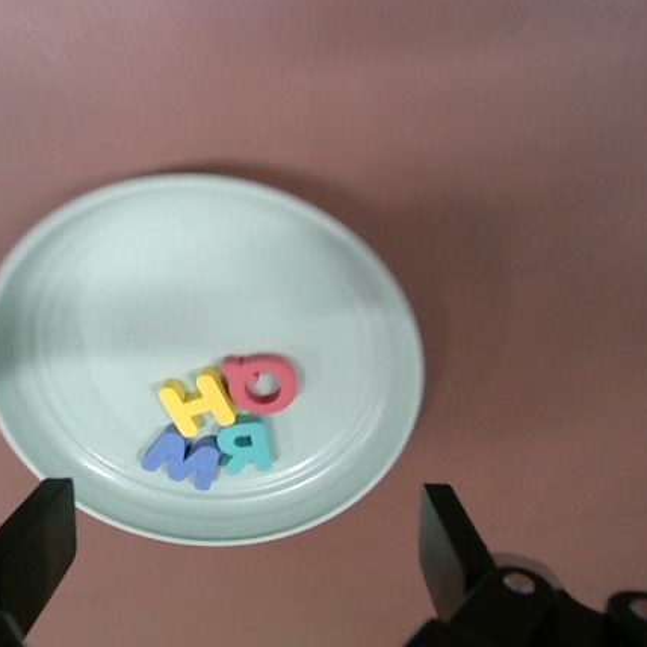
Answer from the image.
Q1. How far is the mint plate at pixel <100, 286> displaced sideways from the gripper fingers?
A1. From here, 0.076 m left.

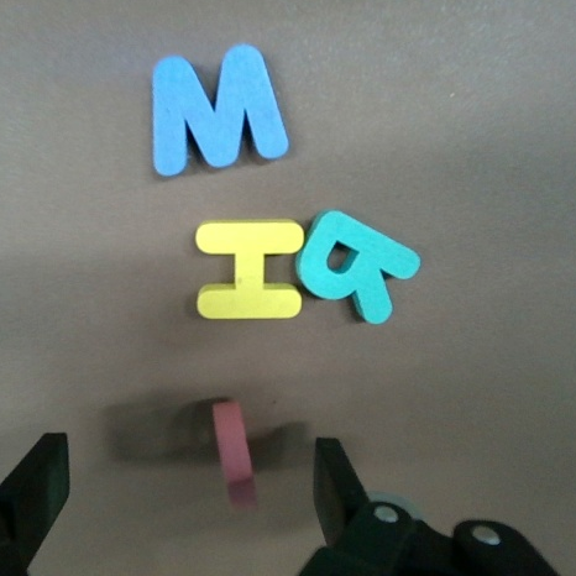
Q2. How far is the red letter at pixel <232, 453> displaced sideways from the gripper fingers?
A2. From here, 0.014 m right.

